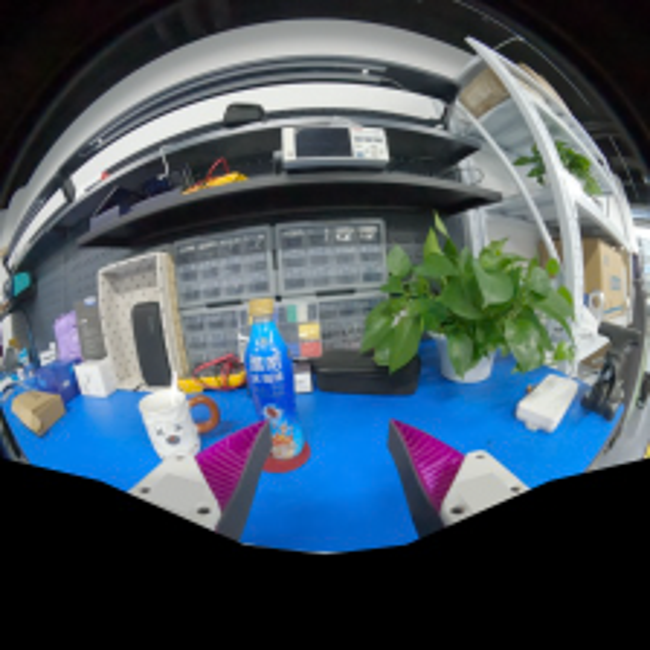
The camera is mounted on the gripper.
Input: Does the pale box-like appliance near (326, 140) lie beyond 60 centimetres of the camera?
a) Yes
b) No
Output: b
Input: Point (381, 364) closer than point (474, 433)?
a) Yes
b) No
Output: b
Input: Estimate depth: point (416, 332).
a) 38.5 centimetres
b) 14.7 centimetres
c) 9.1 centimetres
d) 23.8 centimetres
Output: a
Input: Estimate how far from the lens point (451, 465) is.
a) 8.6 centimetres
b) 18.3 centimetres
c) 39.1 centimetres
Output: a
